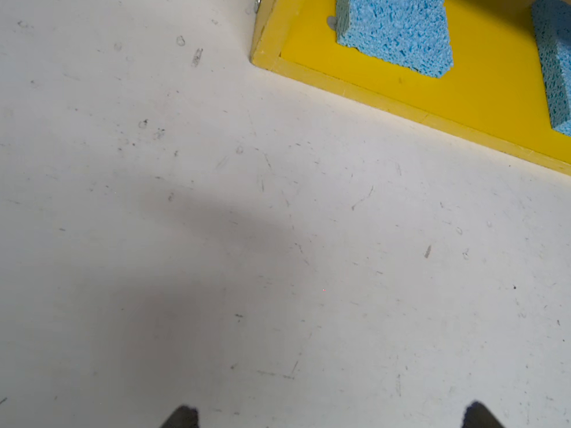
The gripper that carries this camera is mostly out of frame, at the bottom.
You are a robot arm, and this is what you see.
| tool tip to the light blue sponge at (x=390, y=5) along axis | 198 millimetres |
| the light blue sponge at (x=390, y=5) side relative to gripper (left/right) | Right |
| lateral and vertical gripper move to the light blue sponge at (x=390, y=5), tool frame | 41 millimetres right and 79 millimetres up |
